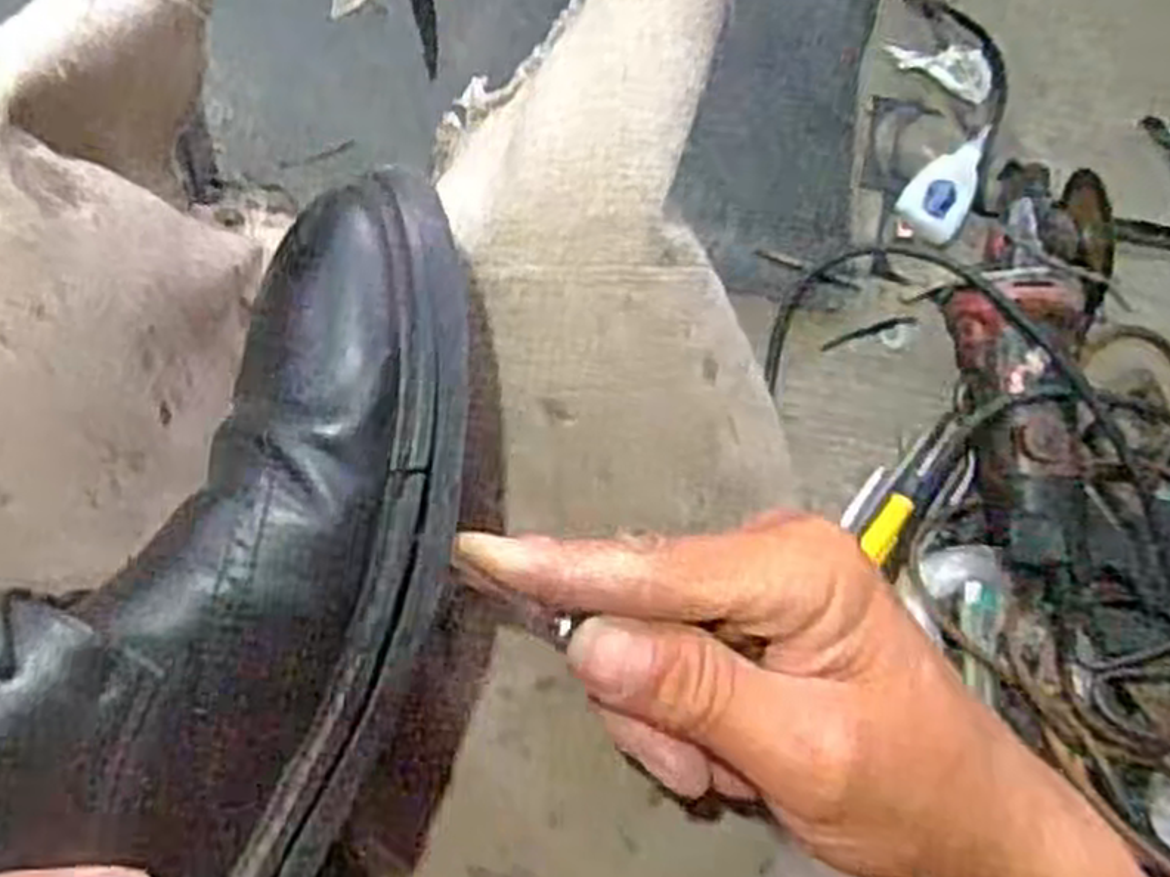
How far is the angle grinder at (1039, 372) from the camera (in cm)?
79.3
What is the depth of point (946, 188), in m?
0.813
